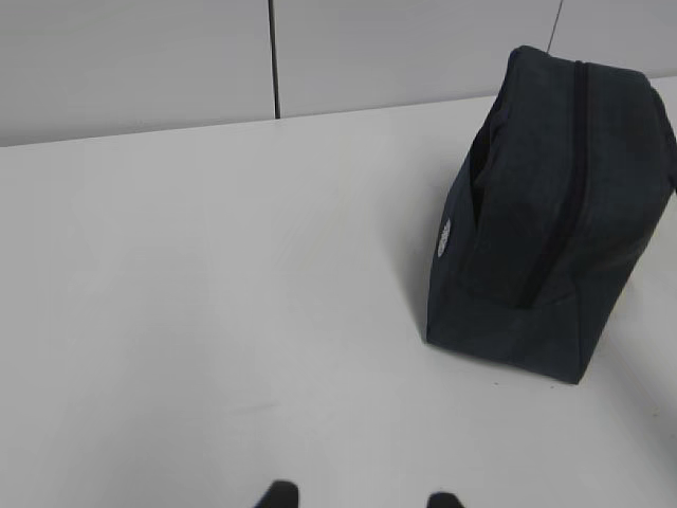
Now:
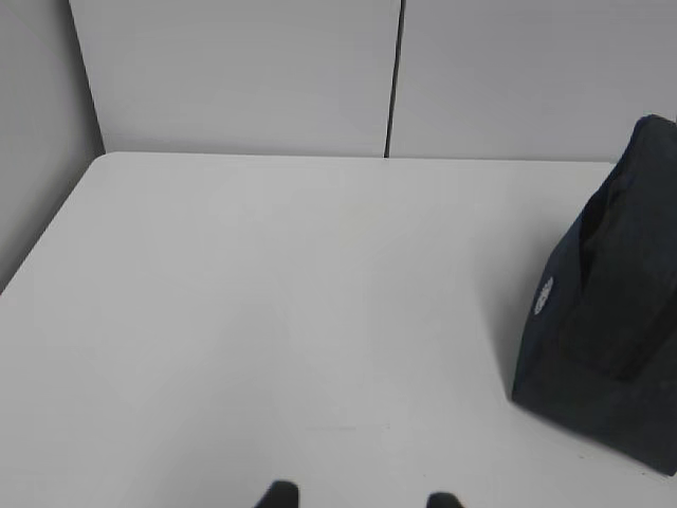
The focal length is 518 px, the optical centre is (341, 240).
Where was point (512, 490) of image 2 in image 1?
[435, 428]
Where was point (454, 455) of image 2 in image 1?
[378, 407]
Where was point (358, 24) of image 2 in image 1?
out of view
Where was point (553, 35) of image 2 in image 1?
out of view
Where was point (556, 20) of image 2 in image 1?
out of view
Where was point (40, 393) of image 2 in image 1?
out of view
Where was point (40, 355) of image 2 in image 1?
out of view
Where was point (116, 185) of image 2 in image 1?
out of view
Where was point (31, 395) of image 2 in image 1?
out of view
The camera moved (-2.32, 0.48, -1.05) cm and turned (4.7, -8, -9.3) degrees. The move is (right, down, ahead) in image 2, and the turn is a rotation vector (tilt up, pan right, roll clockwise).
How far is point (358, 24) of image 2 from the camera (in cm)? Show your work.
Same point in image 1: out of view, so can't triangulate
Depth ≈ 54.4 cm
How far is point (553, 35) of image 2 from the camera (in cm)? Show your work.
Same point in image 1: out of view, so can't triangulate
Depth ≈ 56.9 cm
